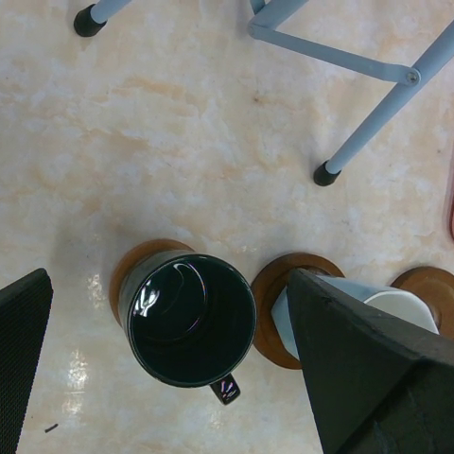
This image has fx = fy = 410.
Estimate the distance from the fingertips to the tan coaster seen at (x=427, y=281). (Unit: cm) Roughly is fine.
38 cm
